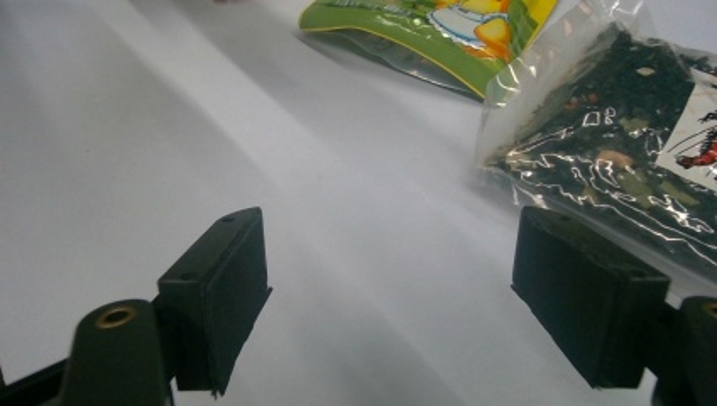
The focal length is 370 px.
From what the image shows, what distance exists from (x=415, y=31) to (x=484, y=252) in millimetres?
138

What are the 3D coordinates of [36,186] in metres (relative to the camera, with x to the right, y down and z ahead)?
(-0.157, -0.008, 0.179)

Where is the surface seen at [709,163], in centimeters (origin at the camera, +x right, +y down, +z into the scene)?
(14.4, -1.7, 14.9)

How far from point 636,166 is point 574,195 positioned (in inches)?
1.11

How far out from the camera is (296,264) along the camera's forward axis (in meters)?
0.16

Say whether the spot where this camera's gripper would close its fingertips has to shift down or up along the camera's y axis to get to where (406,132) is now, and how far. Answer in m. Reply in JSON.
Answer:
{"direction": "up", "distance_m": 0.047}

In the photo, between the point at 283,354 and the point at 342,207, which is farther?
the point at 342,207

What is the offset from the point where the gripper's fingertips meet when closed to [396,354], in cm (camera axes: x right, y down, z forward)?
(0.6, 4.8, 2.4)

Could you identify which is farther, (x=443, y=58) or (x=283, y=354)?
(x=443, y=58)

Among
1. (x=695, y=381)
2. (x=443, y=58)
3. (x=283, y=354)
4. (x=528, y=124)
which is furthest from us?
(x=443, y=58)

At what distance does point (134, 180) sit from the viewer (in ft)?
0.59

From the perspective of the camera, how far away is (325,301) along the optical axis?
0.483 feet

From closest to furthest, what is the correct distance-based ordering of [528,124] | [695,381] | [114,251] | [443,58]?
[695,381] < [114,251] < [528,124] < [443,58]

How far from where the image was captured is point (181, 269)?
69mm

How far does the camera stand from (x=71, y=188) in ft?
0.58

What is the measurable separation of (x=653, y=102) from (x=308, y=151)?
167mm

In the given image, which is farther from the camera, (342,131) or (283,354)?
(342,131)

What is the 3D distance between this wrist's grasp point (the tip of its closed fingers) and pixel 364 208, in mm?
61

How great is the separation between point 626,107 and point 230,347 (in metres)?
0.20

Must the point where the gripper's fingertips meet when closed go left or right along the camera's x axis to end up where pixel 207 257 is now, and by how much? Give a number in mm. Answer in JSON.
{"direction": "left", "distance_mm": 39}

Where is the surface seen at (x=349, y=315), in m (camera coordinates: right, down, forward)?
(-0.003, 0.044, 0.144)

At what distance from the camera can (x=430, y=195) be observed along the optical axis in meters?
0.18

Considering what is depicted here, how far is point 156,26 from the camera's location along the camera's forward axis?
10.22 inches

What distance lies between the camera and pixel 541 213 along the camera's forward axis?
94 mm

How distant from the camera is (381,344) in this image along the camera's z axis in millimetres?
138

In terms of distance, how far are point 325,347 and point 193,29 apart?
0.780 ft

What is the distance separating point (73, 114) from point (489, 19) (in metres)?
0.26
